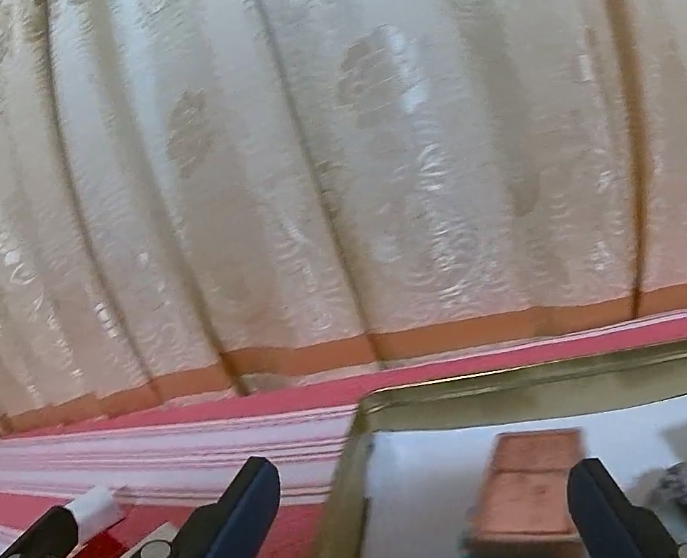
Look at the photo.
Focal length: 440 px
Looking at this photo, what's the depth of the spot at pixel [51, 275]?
40.1 cm

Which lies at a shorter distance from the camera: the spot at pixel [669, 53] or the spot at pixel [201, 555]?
The spot at pixel [201, 555]

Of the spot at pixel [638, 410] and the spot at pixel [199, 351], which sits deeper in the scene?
The spot at pixel [199, 351]

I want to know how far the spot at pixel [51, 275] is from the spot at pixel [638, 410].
55.2 cm

